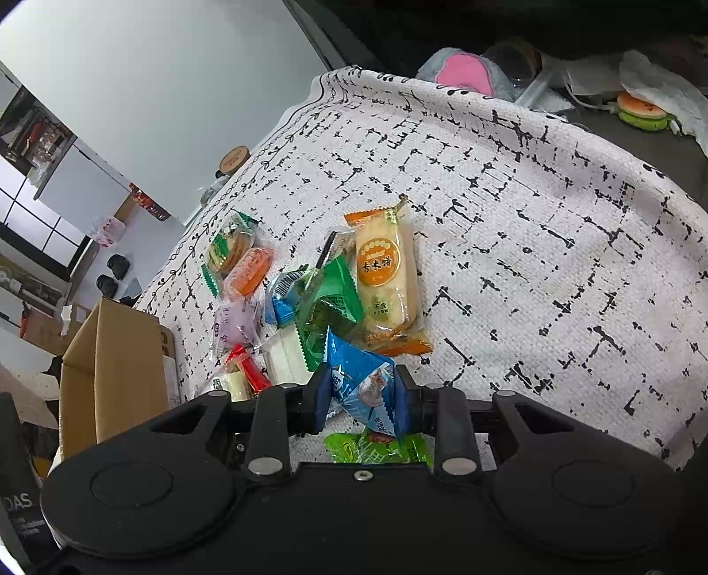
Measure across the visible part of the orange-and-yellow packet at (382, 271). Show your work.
True size: about 9.7 cm
Edges: (373, 209), (396, 354)
Size in the image = sqrt((396 - 373)^2 + (354 - 209)^2) = 147 px
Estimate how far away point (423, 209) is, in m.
0.24
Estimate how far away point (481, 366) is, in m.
0.17
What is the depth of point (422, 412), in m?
0.09
